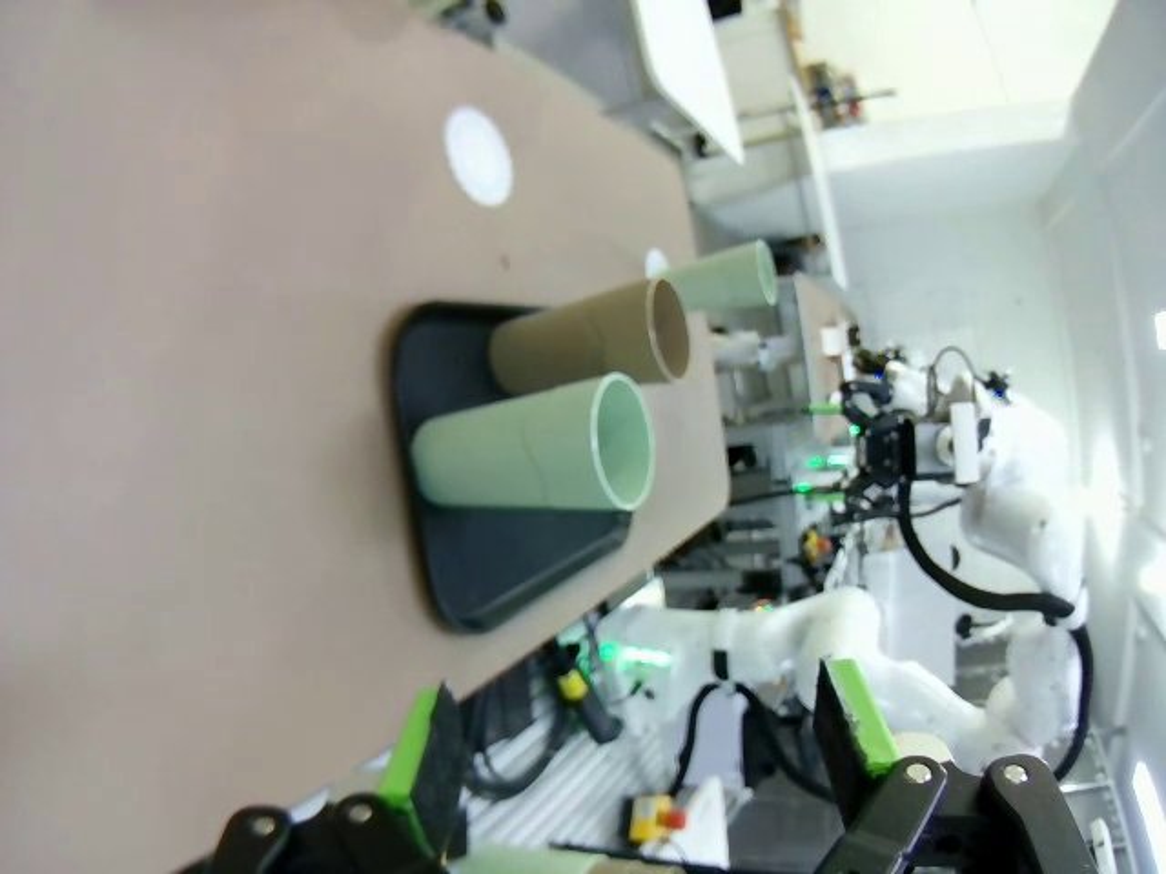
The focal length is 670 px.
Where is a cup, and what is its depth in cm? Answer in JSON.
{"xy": [569, 447], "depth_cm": 39.0}
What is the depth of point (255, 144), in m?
0.364
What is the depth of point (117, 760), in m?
0.253
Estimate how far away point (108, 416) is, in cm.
27.8
